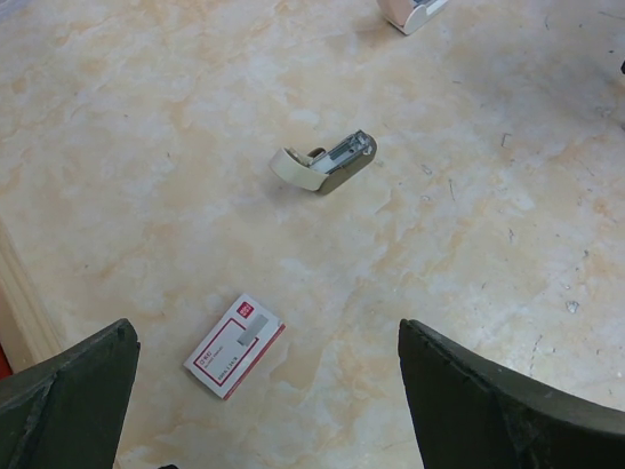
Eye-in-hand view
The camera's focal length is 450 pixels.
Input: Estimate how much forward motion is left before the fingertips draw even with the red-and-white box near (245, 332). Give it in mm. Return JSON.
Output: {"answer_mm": 93}
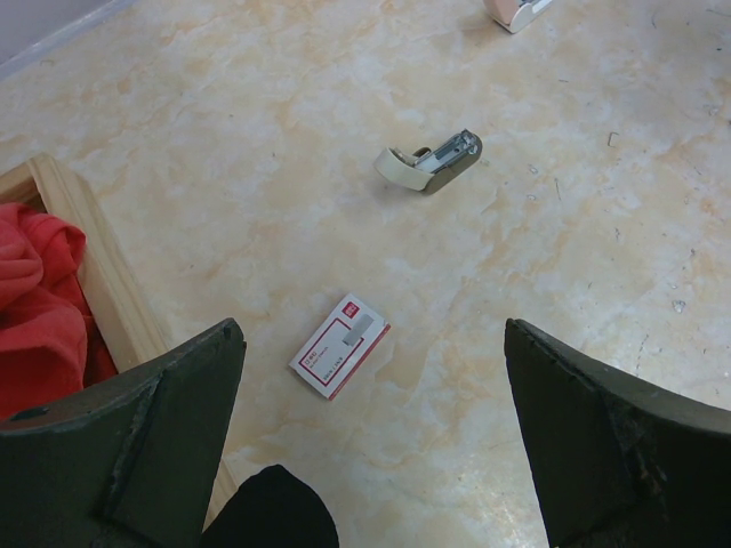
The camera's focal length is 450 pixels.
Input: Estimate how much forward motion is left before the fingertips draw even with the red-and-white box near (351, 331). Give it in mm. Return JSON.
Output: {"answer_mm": 93}
